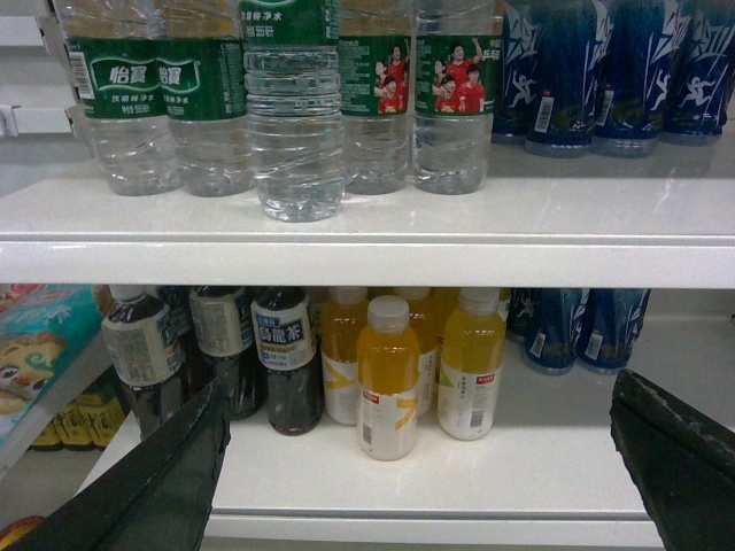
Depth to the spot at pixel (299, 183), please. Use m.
around 0.312 meters
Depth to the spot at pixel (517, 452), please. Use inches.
around 20.4 inches
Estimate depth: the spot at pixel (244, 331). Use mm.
around 510 millimeters
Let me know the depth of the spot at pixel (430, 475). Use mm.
around 492 millimeters
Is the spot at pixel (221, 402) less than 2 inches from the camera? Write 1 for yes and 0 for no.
0
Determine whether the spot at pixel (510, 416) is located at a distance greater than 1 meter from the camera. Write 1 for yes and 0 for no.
0
